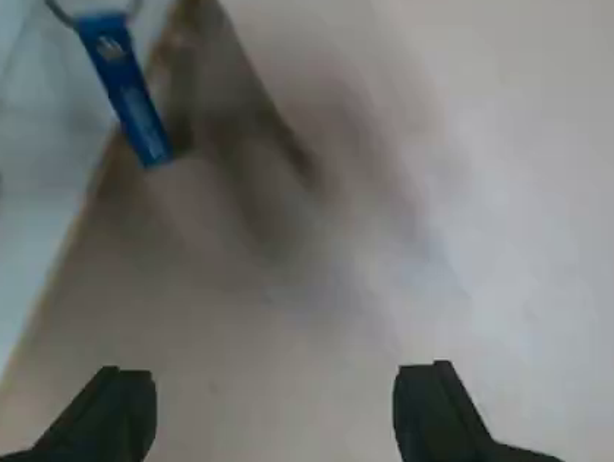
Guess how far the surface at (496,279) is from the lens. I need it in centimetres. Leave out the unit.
29.8

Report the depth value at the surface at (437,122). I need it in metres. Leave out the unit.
0.289

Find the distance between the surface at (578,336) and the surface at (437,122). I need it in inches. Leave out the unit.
5.3

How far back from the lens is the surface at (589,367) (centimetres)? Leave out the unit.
30.0

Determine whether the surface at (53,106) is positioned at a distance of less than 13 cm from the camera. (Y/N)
N.

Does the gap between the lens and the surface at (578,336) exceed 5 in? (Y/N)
Y.

